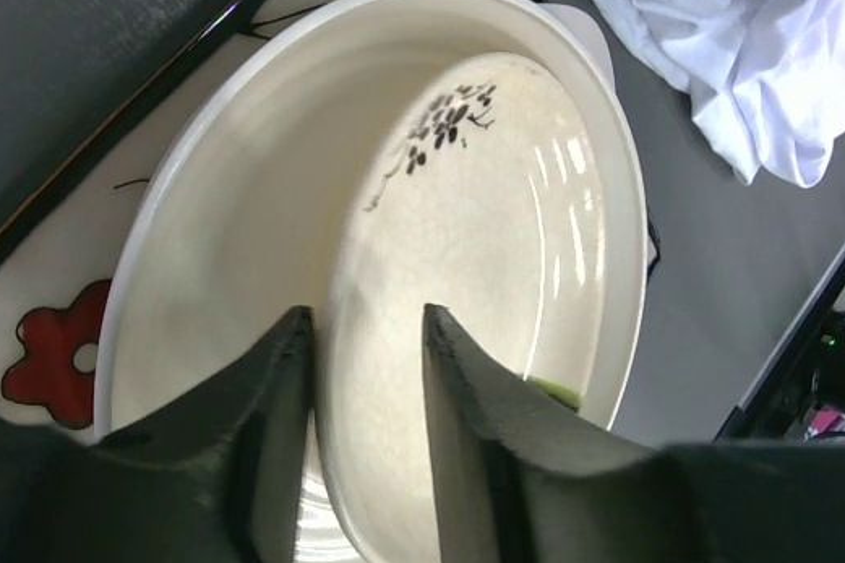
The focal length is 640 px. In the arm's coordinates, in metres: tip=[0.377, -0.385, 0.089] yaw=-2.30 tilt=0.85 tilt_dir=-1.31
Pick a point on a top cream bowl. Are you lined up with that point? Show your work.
Top cream bowl: pixel (484, 223)
Where the gripper would land if lowered vertically: (356, 316)
Error right in the picture ≈ 0.057 m
Error up in the picture ≈ 0.015 m
Picture right, in the arm's axes = (cos(yaw), sin(yaw)) = (cos(-2.30), sin(-2.30)) = (-0.666, -0.746)
Picture up, in the arm's axes = (-sin(yaw), cos(yaw)) = (0.746, -0.666)
Move = error right · picture right + error up · picture up = 0.057 · (-0.666, -0.746) + 0.015 · (0.746, -0.666) = (-0.027, -0.053) m
Target = tip + move = (0.377, -0.385) + (-0.027, -0.053) = (0.350, -0.438) m
Length of the move = √((-0.027)² + (-0.053)²) = 0.059 m
Lined up (within 0.02 m)? 0.059 ≥ 0.02, so no
